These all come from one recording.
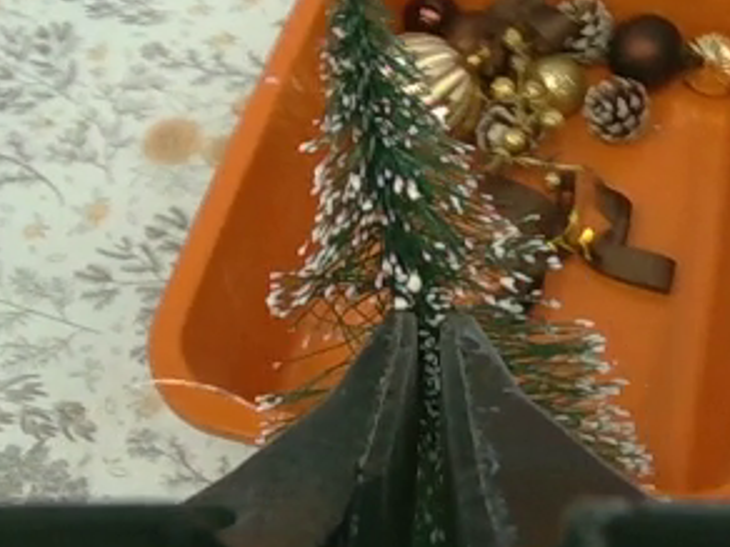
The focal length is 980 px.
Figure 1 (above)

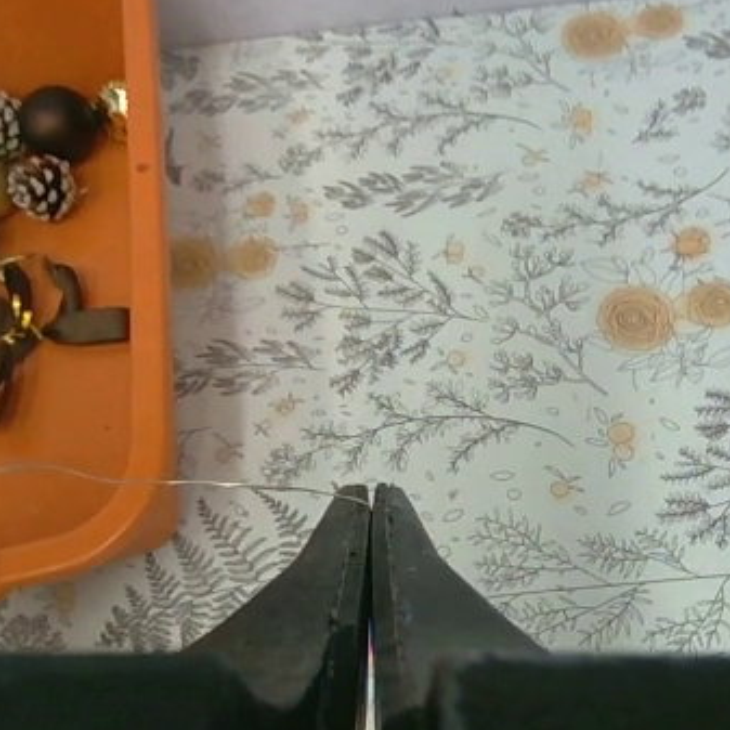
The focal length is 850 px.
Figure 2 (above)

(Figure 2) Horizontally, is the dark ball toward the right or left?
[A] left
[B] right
A

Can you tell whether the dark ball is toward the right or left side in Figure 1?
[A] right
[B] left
A

